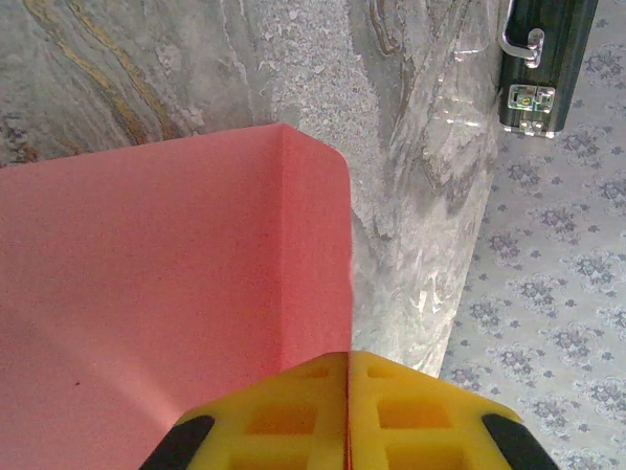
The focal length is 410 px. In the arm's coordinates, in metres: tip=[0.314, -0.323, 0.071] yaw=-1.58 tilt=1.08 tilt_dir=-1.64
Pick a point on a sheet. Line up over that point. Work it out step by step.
Sheet: at (157, 282)
Spot straight below the gripper: (195, 308)
Error right in the picture ≈ -0.008 m
Error up in the picture ≈ 0.015 m
Picture right, in the arm's axes = (cos(yaw), sin(yaw)) = (cos(-1.58), sin(-1.58)) = (-0.009, -1.000)
Picture up, in the arm's axes = (-sin(yaw), cos(yaw)) = (1.000, -0.009)
Move = error right × picture right + error up × picture up = -0.008 × (-0.009, -1.000) + 0.015 × (1.000, -0.009) = (0.015, 0.008) m
Goal = tip + move = (0.314, -0.323) + (0.015, 0.008) = (0.329, -0.315) m
Length of the move = √(0.015² + 0.008²) = 0.017 m
Lined up before moving (within 0.02 m)? 0.017 < 0.02, so yes
